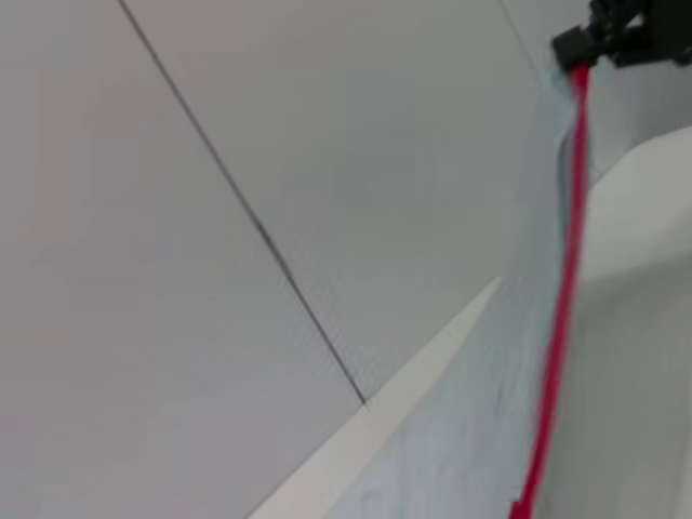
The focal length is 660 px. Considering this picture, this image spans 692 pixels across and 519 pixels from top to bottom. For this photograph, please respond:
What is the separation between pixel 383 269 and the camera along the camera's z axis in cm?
53.2

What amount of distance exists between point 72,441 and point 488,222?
0.396 m

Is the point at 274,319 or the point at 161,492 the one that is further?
the point at 274,319

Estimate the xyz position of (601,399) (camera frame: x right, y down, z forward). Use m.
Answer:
(0.190, 0.099, 0.480)

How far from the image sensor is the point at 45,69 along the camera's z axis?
1.298ft

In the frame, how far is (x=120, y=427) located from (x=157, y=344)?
0.172 feet

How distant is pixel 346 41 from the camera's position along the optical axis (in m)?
0.542

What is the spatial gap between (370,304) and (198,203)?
158mm

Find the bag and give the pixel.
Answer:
(454,434)

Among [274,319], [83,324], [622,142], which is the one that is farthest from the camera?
[622,142]

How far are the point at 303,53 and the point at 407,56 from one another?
10.8 cm

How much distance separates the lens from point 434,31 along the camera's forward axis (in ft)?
1.967

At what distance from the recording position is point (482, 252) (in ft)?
1.964

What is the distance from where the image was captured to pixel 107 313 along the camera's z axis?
0.394 metres

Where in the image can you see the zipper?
[556,324]

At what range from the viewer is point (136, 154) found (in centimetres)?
42.6

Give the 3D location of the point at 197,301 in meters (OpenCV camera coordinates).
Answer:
(-0.092, 0.025, 0.429)

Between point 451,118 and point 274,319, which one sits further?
point 451,118

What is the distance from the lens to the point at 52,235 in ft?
1.259
